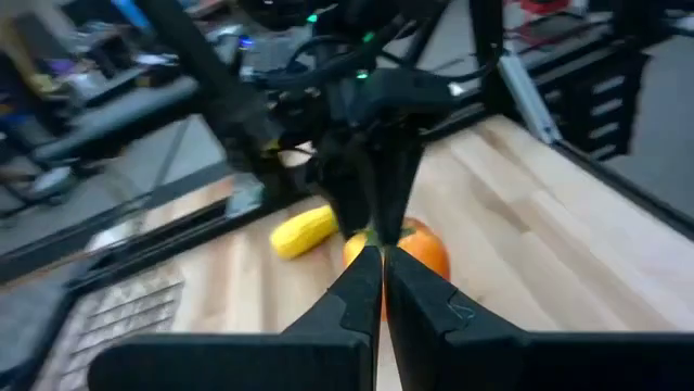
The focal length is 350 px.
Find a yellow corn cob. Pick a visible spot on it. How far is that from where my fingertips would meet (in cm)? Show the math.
Where the fingertips would meet: pixel (382, 260), depth ~ 11.0 cm
Yellow corn cob: pixel (309, 227), depth ~ 44.1 cm
Ahead = object depth - fingertip depth = 44.1 - 11.0 = 33.1 cm
Right of the fingertips ~ -6.1 cm
Down from the fingertips ~ 1.7 cm
Straight-line distance = sqrt(ahead**2 + right**2 + down**2) = sqrt(33.1**2 + (-6.1)**2 + 1.7**2) = 33.7 cm
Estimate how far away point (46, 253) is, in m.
2.684
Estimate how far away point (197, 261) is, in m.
0.523
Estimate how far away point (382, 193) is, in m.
0.242
